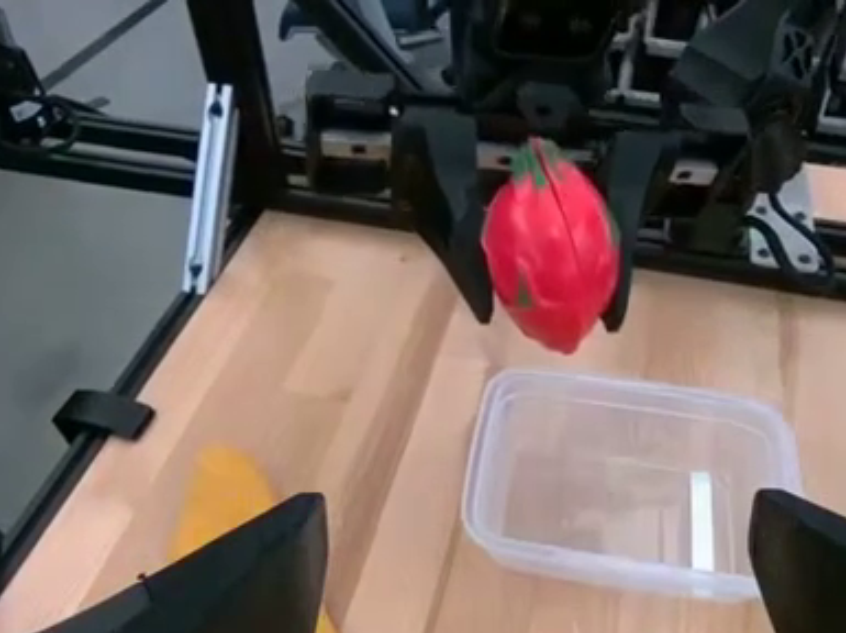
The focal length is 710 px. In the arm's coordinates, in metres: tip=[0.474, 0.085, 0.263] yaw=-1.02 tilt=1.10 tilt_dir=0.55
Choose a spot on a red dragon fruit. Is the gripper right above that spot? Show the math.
Red dragon fruit: pixel (548, 249)
Spot straight below the gripper: below the image
Gap right in the image ≈ 0.015 m
Gap up in the image ≈ 0.133 m
Image right, in the arm's axes = (cos(yaw), sin(yaw)) = (cos(-1.02), sin(-1.02)) = (0.523, -0.852)
Image up, in the arm's axes = (-sin(yaw), cos(yaw)) = (0.852, 0.523)
Move = gap right · image right + gap up · image up = 0.015 · (0.523, -0.852) + 0.133 · (0.852, 0.523) = (0.121, 0.057) m
Goal = tip + move = (0.474, 0.085) + (0.121, 0.057) = (0.595, 0.142) m
Length of the move = √(0.121² + 0.057²) = 0.134 m
Lined up (within 0.02 m)? 0.134 ≥ 0.02, so no
